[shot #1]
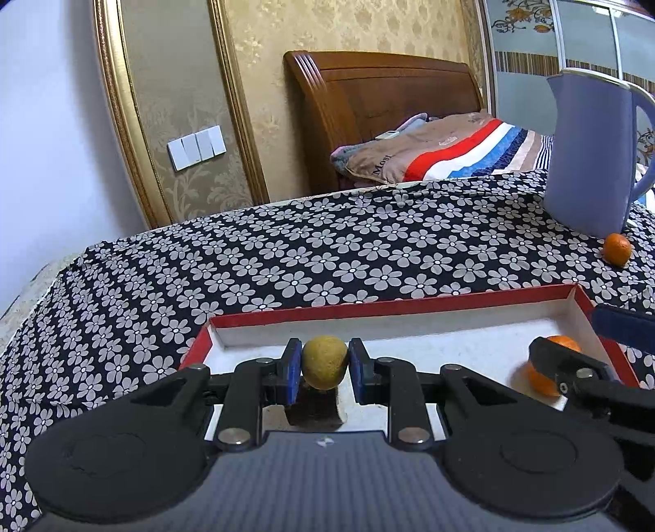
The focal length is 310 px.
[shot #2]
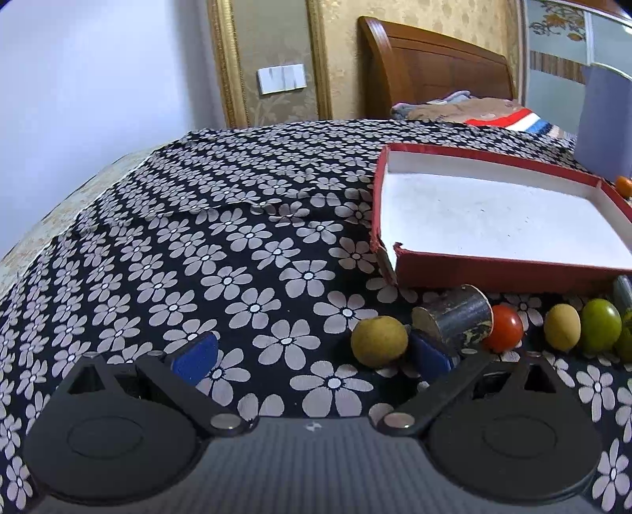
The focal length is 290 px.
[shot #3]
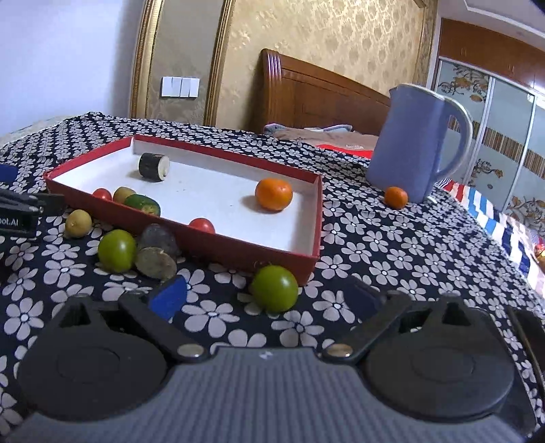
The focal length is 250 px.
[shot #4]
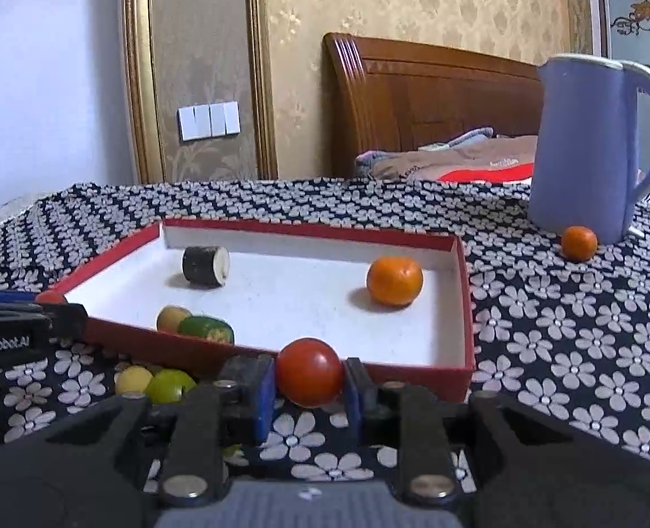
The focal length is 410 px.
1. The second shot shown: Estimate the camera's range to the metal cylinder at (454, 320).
13.1 centimeters
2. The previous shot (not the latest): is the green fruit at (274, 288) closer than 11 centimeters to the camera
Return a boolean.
false
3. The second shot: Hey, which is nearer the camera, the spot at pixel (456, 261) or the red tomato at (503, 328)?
the red tomato at (503, 328)
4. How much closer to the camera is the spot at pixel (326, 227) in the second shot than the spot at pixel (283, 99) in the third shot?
100.8 centimeters
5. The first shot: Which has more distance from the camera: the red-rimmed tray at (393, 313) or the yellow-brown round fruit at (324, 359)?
the red-rimmed tray
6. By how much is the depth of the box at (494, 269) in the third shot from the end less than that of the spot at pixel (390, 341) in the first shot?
8.0 centimeters
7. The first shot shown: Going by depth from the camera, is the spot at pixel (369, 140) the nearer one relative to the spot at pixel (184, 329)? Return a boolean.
false
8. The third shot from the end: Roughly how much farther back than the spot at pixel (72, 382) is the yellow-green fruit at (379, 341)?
7.5 centimeters
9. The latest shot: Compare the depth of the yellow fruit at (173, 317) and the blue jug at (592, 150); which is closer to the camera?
the yellow fruit
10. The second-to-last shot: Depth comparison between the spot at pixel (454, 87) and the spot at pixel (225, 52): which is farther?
the spot at pixel (454, 87)
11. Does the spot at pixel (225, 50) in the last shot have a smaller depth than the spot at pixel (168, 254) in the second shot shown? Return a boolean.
false
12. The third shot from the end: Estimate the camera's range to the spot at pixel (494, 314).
14.1 centimeters
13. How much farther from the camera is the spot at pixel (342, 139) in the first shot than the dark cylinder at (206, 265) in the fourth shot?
70.7 centimeters
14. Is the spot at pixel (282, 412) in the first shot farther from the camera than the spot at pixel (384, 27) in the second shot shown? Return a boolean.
false
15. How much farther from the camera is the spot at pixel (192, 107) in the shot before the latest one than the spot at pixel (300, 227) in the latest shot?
65.9 centimeters
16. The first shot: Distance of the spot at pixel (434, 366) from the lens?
20.8 centimeters
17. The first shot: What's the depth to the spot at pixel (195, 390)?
8.0 centimeters
